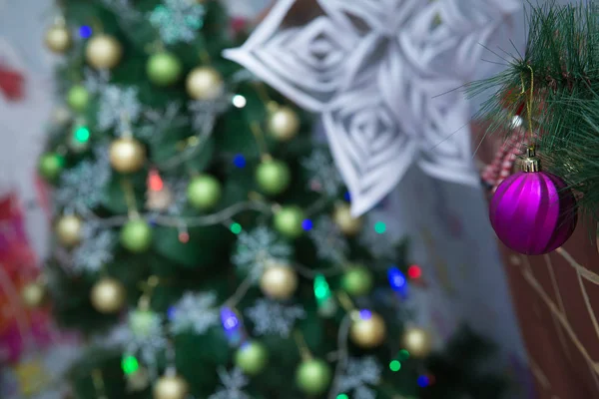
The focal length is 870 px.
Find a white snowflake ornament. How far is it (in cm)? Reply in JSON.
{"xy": [274, 317], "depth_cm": 144.1}
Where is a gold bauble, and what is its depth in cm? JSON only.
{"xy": [279, 281], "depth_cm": 138.9}
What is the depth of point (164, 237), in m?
1.441
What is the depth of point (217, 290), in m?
1.475
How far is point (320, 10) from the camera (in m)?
1.211
